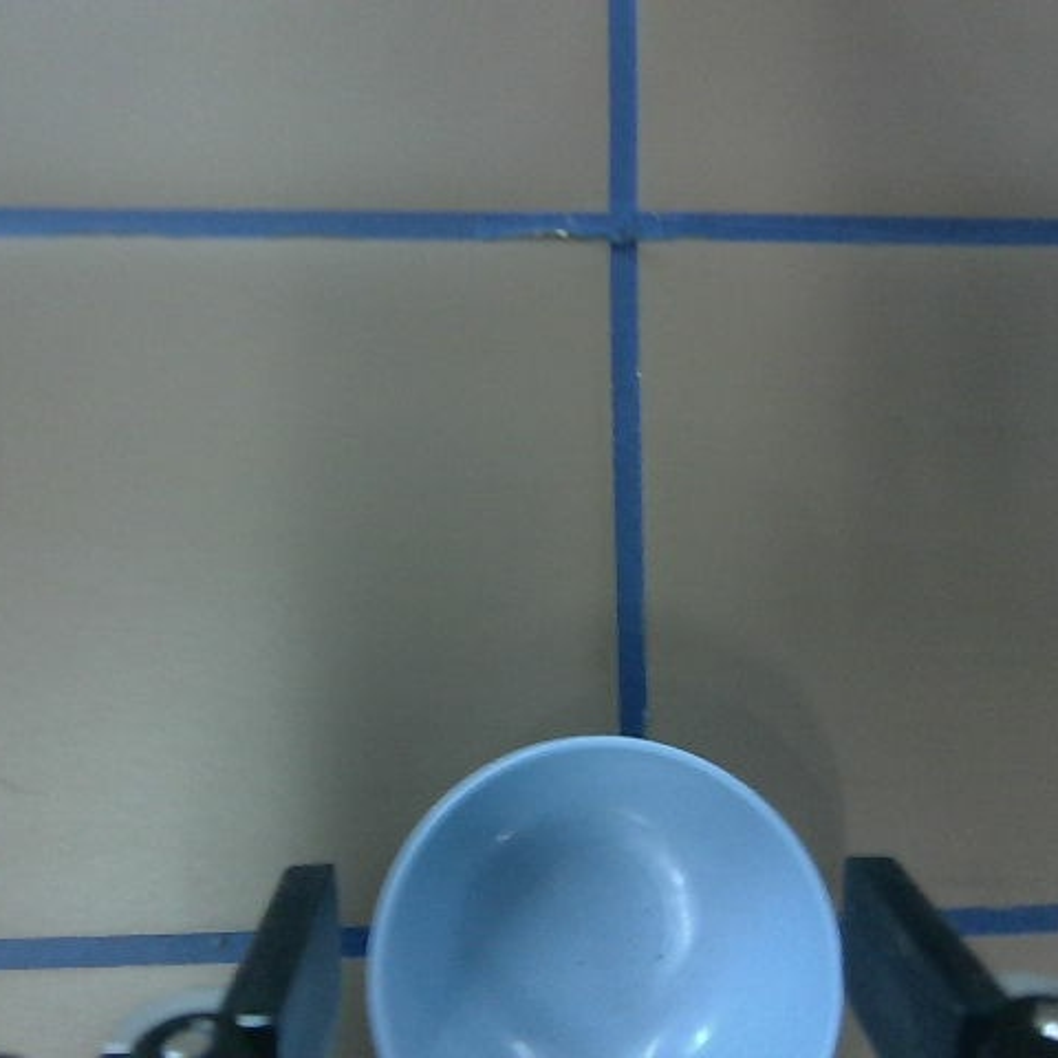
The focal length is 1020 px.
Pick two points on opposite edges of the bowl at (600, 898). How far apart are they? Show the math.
Physical size ≈ 14.0 cm
Edge pixels: (380, 897), (827, 897)
Size in pixels = 827 - 380 = 447 px
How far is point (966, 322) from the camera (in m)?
0.404
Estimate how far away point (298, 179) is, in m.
0.388
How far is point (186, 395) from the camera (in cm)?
38.8
